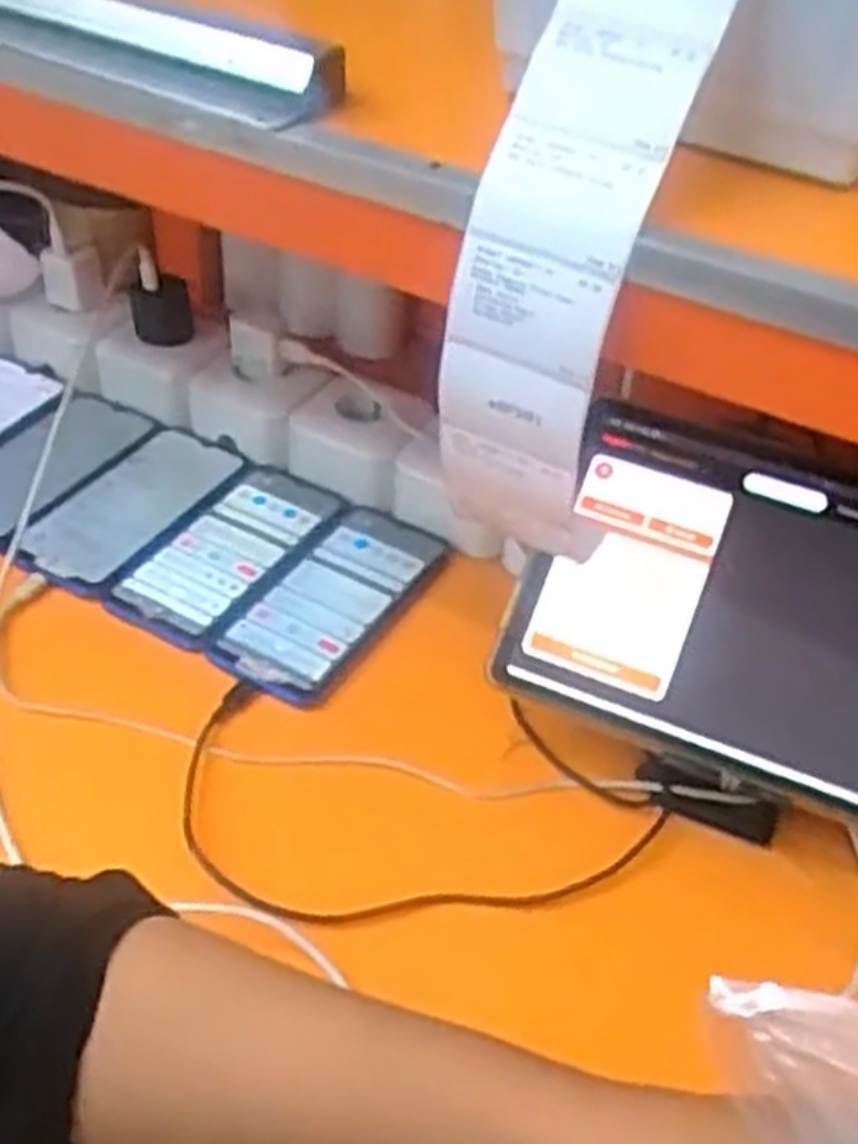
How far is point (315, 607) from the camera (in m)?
0.694
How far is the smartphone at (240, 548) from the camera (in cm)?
72.9
